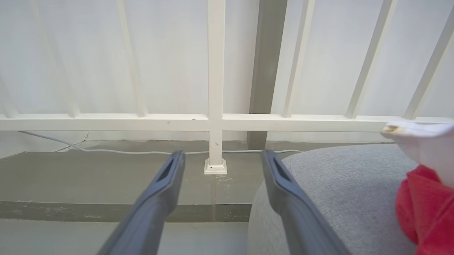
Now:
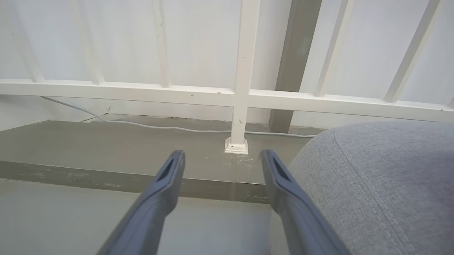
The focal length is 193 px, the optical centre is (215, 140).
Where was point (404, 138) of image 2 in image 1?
[345, 167]
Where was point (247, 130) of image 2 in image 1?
[225, 150]
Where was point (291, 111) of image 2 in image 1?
[265, 131]
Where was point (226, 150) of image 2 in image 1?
[206, 171]
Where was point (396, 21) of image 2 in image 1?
[351, 42]
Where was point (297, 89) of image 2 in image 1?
[268, 110]
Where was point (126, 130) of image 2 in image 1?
[105, 158]
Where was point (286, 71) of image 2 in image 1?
[257, 92]
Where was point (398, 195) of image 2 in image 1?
[335, 224]
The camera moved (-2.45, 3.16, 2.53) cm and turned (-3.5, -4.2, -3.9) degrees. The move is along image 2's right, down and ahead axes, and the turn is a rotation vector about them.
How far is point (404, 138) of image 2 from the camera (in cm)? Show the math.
Same point in image 1: (345, 167)
Lens distortion: too large to triangulate
Depth ≈ 18.7 cm
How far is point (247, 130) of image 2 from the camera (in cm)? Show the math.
Same point in image 1: (225, 150)
Lens distortion: small
Without the rotation = (225, 150) rotated by (3.5, 4.2, 3.9) degrees = (239, 139)
Disparity in y = 139 - 130 = 9 px, too small to triangulate
Depth ≈ 74.1 cm
